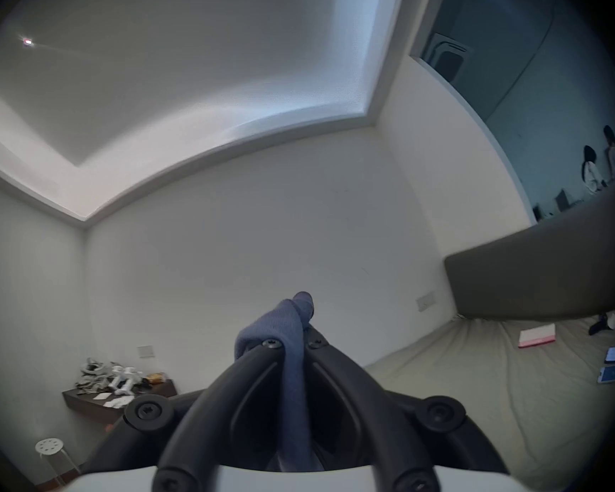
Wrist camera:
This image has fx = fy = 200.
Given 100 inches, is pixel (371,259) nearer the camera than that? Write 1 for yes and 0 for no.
1
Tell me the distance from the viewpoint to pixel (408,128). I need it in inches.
approx. 50 inches
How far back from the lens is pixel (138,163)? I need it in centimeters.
approx. 139 centimeters
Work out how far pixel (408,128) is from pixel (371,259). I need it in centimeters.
approx. 106 centimeters
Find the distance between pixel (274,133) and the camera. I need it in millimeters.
approx. 1425 millimeters
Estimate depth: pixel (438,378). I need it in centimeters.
approx. 71 centimeters
